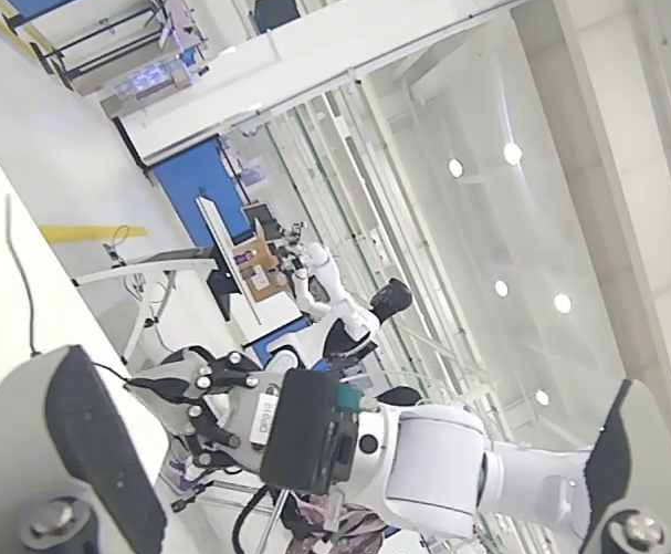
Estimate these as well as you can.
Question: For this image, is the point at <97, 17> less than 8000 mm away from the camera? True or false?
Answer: true

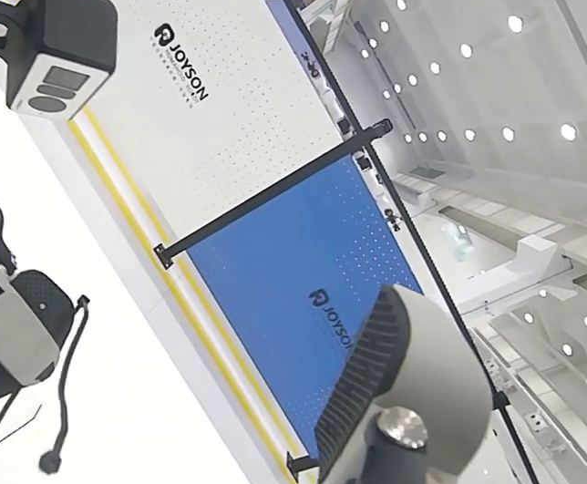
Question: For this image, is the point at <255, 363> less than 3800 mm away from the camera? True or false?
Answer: true

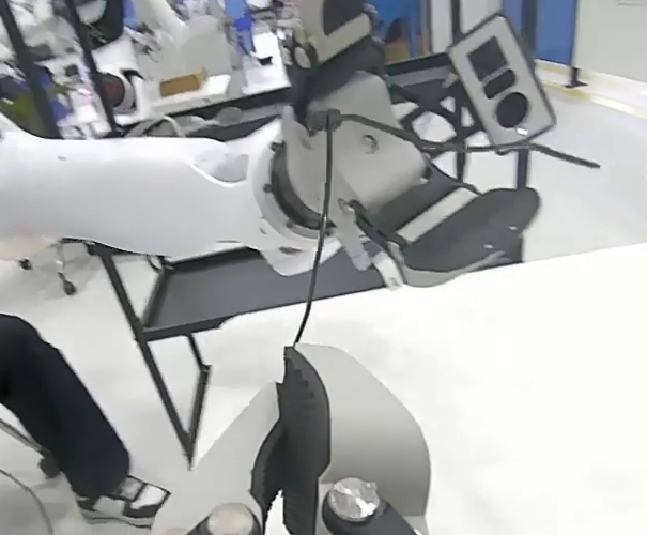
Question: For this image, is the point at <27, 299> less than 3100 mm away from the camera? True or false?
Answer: true

